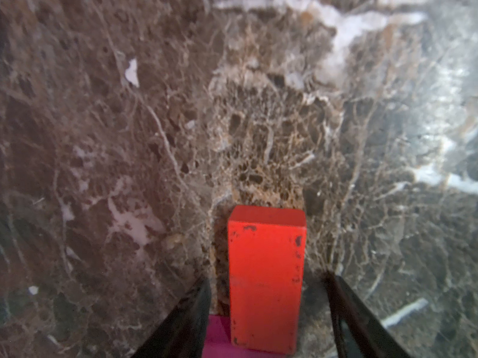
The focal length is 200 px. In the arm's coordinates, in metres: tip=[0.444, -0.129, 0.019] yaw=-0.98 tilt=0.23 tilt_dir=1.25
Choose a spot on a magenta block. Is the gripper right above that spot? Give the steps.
Magenta block: pixel (216, 335)
Spot straight below the gripper: (268, 287)
Error right in the image ≈ -0.024 m
Error up in the image ≈ -0.024 m
Image right, in the arm's axes = (cos(yaw), sin(yaw)) = (cos(-0.98), sin(-0.98)) = (0.557, -0.830)
Image up, in the arm's axes = (-sin(yaw), cos(yaw)) = (0.830, 0.557)
Move = error right × image right + error up × image up = -0.024 × (0.557, -0.830) + (-0.024) × (0.830, 0.557) = (-0.033, 0.007) m
Target = tip + move = (0.444, -0.129) + (-0.033, 0.007) = (0.411, -0.122) m
Distance to move = √((-0.033)² + 0.007²) = 0.034 m
Lined up (within 0.02 m)? 0.034 ≥ 0.02, so no
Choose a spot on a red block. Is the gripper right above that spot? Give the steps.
Red block: pixel (266, 278)
Spot straight below the gripper: (268, 287)
Error right in the image ≈ 0.001 m
Error up in the image ≈ 0.015 m
Image right, in the arm's axes = (cos(yaw), sin(yaw)) = (cos(-0.98), sin(-0.98)) = (0.557, -0.830)
Image up, in the arm's axes = (-sin(yaw), cos(yaw)) = (0.830, 0.557)
Move = error right × image right + error up × image up = 0.001 × (0.557, -0.830) + 0.015 × (0.830, 0.557) = (0.013, 0.008) m
Target = tip + move = (0.444, -0.129) + (0.013, 0.008) = (0.457, -0.121) m
Distance to move = √(0.013² + 0.008²) = 0.015 m
Lined up (within 0.02 m)? 0.015 < 0.02, so yes
